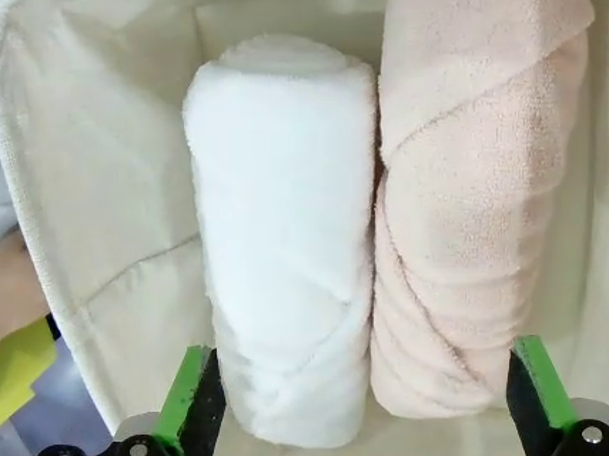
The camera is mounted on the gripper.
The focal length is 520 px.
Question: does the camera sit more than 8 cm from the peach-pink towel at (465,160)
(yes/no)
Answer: yes

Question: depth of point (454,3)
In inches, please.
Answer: 6.0 in

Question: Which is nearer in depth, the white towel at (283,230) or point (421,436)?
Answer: the white towel at (283,230)

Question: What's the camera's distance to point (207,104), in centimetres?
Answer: 18.0 cm

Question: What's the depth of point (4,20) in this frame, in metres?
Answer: 0.151 m

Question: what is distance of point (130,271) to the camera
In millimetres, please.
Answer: 237 mm

